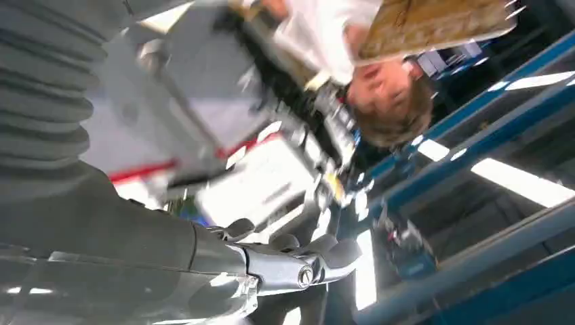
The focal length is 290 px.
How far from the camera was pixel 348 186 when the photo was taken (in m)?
2.169
